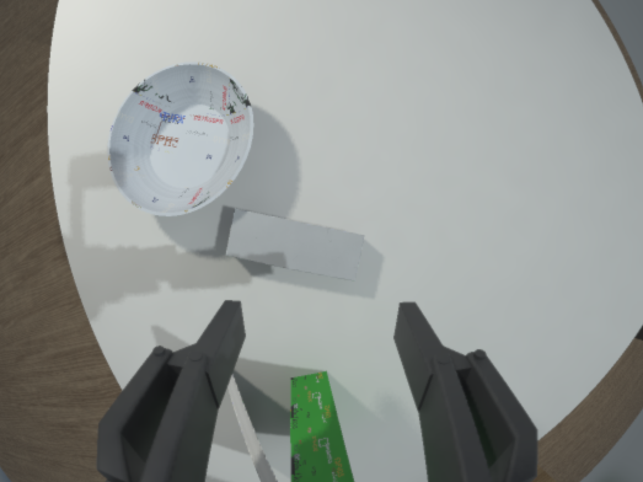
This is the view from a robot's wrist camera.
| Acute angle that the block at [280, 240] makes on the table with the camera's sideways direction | 12° |
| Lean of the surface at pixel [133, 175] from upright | 35° |
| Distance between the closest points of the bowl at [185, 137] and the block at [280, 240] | 17 mm |
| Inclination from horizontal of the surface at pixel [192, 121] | 0° |
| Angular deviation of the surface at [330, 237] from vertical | 90° |
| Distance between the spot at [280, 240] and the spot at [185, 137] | 123 mm |
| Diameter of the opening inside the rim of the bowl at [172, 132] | 121 mm |
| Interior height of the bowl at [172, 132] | 33 mm |
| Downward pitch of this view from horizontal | 84° |
